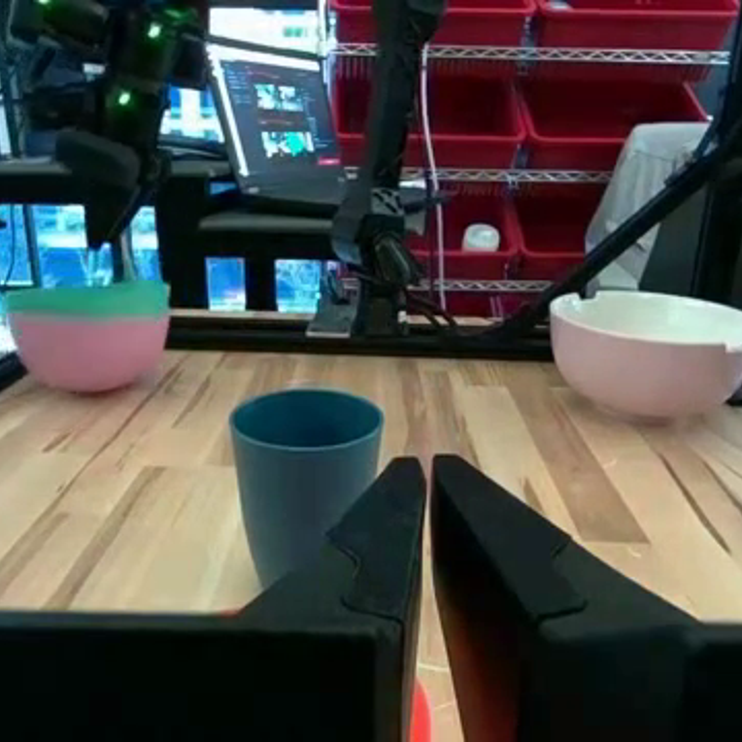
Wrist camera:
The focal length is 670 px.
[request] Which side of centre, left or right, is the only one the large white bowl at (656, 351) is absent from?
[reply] Left
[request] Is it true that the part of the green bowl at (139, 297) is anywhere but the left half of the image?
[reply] No
